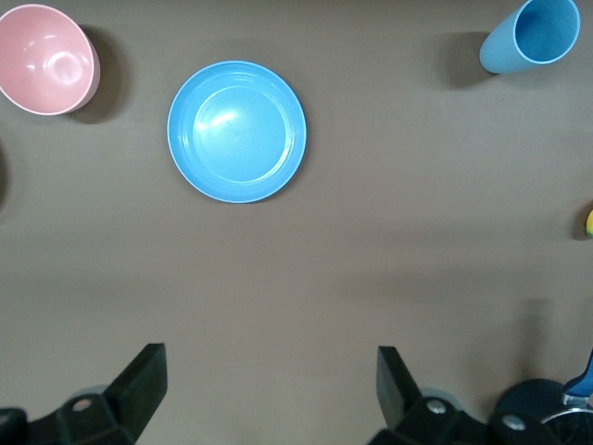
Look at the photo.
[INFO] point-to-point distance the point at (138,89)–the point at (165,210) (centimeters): 18.2
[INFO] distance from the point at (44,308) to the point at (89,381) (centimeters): 14.6
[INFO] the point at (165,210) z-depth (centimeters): 55.3
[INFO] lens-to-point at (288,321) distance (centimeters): 58.8
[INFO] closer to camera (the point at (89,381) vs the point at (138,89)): point at (138,89)
